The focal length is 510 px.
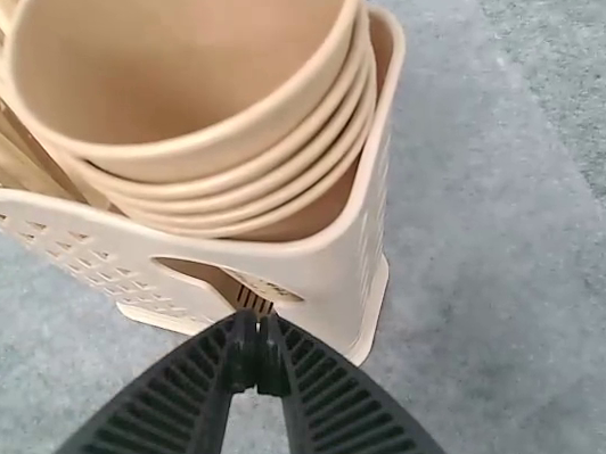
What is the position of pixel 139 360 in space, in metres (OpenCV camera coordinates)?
(-0.087, 0.071, 0.271)

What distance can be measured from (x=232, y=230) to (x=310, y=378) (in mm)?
36

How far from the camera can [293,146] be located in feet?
0.321

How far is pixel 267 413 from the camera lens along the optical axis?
0.819ft

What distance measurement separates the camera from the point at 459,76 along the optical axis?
0.328 metres

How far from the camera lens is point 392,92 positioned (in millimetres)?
122

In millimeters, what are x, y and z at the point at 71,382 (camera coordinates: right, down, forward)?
(-123, 83, 272)

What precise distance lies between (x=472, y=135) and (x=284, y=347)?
0.761 feet

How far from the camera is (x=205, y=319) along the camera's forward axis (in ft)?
0.764

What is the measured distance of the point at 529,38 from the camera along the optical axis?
1.096 ft

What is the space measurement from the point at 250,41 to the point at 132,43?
0.031 meters

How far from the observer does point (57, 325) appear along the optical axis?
0.947ft

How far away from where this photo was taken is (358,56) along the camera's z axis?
101mm

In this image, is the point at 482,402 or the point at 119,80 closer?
the point at 119,80

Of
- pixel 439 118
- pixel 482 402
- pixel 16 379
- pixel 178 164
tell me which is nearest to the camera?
pixel 178 164

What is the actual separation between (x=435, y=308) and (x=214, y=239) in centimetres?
17.4

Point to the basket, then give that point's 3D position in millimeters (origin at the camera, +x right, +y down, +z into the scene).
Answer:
[312, 267], at (2, 10, 123)

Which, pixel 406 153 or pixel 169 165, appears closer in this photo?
pixel 169 165
